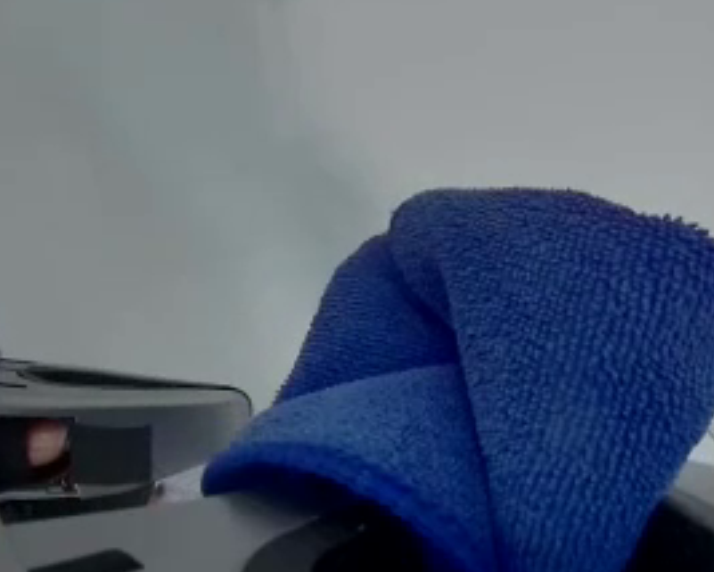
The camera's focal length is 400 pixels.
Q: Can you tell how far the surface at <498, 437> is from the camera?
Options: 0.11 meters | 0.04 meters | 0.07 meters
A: 0.07 meters
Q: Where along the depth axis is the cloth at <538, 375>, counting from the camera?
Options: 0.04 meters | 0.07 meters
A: 0.07 meters
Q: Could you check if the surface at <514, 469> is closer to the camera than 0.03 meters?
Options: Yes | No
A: No
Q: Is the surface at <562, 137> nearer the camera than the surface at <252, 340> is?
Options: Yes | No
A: Yes
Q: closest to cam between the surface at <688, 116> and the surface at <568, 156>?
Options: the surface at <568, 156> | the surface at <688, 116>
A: the surface at <688, 116>
